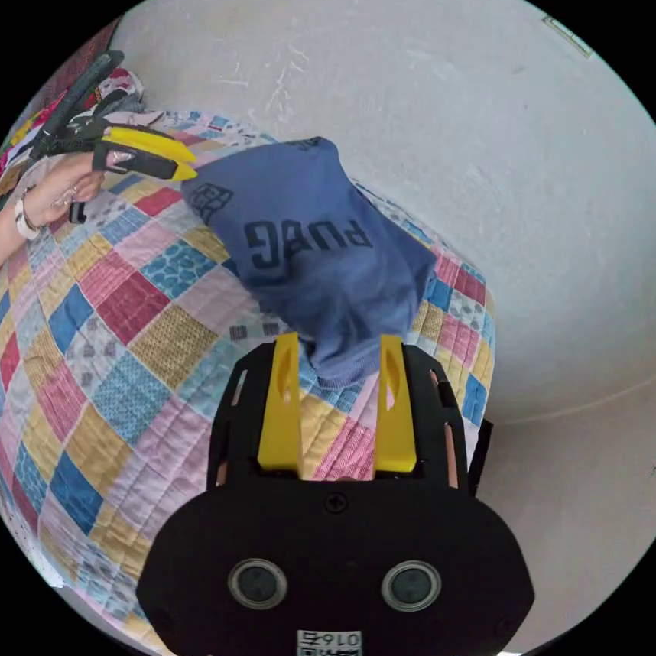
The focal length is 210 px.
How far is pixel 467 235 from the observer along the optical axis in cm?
39.5

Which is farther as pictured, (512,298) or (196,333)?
(512,298)

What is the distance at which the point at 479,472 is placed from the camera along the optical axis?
0.83 m

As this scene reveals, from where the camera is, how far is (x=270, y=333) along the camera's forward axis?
22.1 centimetres

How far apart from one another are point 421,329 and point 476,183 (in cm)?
33.1

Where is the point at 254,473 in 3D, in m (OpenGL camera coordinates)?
(-0.023, -0.044, -0.055)

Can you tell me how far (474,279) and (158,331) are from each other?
53.2cm

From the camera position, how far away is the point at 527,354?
50.8 centimetres

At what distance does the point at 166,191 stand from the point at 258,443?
428mm

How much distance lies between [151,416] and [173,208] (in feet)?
0.97

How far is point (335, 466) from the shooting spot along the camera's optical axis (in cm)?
17.8

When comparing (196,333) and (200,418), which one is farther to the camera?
(196,333)

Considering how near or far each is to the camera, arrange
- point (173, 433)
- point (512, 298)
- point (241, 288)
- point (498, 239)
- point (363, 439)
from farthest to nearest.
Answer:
point (512, 298)
point (498, 239)
point (241, 288)
point (363, 439)
point (173, 433)

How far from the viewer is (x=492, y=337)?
336mm

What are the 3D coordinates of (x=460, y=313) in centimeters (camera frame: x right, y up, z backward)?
(22.7, 2.6, -32.5)

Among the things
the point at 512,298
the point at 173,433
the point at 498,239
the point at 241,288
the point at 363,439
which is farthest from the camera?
the point at 512,298

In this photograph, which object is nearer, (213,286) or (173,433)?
(173,433)

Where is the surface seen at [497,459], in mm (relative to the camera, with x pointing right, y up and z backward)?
(891, -683, -778)

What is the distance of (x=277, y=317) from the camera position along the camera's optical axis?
23.3 centimetres

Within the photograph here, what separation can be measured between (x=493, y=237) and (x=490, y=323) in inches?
7.77

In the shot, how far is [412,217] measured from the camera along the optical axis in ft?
1.38

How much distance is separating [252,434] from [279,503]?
2.8 centimetres

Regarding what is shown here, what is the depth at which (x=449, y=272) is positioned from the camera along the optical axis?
1.211 feet
